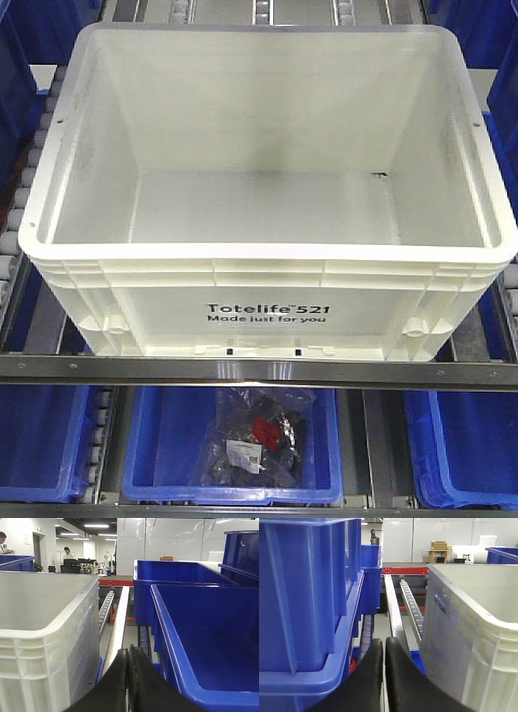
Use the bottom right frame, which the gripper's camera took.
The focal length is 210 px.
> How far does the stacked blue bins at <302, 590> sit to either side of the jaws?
left 0.071 meters
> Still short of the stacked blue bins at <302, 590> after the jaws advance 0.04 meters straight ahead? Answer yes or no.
yes
